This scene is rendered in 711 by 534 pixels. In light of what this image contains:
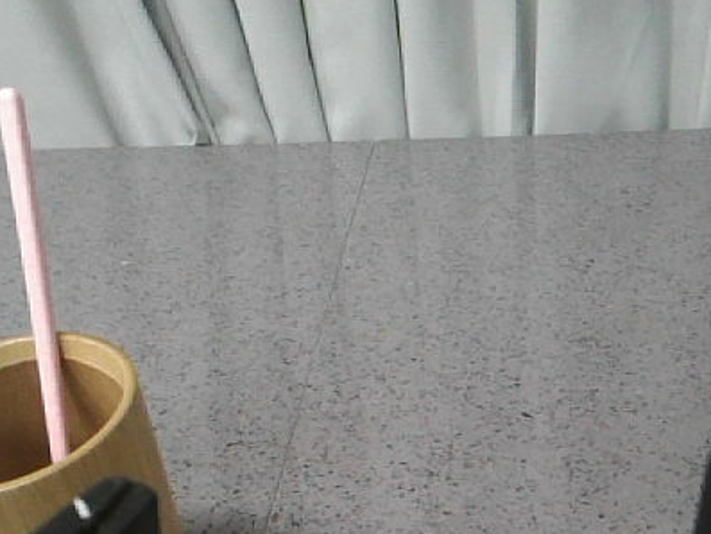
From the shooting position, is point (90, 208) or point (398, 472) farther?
point (90, 208)

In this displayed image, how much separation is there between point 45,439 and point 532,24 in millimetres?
526

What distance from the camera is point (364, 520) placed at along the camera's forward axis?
40.9 cm

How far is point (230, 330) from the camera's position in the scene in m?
0.552

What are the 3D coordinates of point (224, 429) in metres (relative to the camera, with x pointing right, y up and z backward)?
(-0.070, -0.087, -0.474)

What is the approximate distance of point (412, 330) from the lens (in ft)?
1.743

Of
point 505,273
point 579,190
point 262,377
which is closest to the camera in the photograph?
point 262,377

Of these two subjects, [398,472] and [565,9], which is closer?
[398,472]

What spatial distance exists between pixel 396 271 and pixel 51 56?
1.273ft

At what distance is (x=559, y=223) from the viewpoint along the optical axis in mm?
623

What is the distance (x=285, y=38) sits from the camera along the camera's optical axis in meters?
0.740

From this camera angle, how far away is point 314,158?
0.754 m

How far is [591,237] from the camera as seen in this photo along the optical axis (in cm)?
60.2

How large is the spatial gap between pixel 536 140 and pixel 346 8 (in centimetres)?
19.0

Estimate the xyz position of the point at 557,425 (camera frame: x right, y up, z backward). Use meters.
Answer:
(0.104, -0.082, -0.448)

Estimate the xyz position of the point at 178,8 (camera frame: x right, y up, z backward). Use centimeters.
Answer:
(-14.2, 20.8, -73.1)

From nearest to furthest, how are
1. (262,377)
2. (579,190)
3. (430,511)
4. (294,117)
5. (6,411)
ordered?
(6,411) → (430,511) → (262,377) → (579,190) → (294,117)

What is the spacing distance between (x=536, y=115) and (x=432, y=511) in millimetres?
434

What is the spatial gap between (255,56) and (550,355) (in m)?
0.393

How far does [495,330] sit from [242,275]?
184 millimetres

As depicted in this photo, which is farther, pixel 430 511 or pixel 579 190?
pixel 579 190

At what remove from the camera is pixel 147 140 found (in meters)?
0.812

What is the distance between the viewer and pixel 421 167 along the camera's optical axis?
0.721 meters
